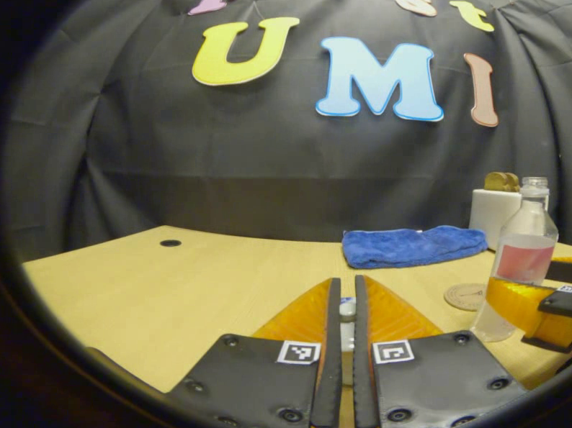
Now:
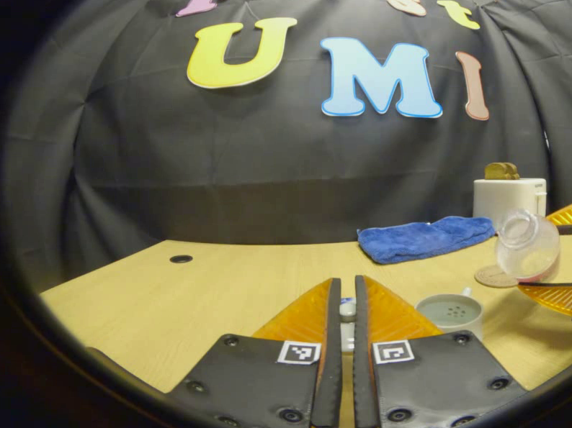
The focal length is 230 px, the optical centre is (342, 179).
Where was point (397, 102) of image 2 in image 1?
[394, 104]
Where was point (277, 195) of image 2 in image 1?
[267, 191]
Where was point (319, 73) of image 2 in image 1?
[318, 73]
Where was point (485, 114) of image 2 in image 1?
[493, 120]
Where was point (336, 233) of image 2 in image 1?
[323, 232]
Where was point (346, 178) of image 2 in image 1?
[336, 179]
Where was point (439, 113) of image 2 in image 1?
[439, 116]
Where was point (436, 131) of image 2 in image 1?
[436, 135]
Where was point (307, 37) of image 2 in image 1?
[310, 36]
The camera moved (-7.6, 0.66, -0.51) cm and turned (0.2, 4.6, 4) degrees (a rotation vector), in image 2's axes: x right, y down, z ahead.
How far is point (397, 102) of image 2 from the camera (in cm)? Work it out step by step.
Same point in image 1: (394, 104)
Lens distortion: too large to triangulate
Estimated depth ≈ 63.6 cm
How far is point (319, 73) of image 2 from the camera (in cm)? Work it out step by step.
Same point in image 1: (318, 73)
Lens distortion: too large to triangulate
Estimated depth ≈ 59.5 cm
